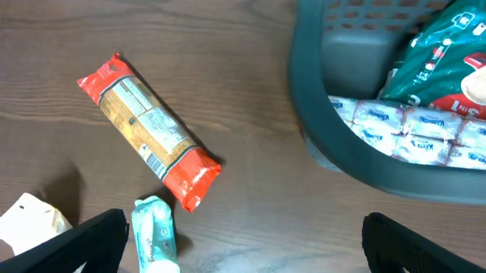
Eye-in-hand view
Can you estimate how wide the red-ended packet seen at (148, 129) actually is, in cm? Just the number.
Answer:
8.5
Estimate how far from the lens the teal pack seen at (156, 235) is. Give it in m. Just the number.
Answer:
0.352
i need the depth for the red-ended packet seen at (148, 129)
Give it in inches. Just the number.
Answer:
15.5
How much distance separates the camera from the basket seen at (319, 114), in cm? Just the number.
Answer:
13.2
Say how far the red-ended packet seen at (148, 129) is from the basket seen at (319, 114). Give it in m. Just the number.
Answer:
0.324
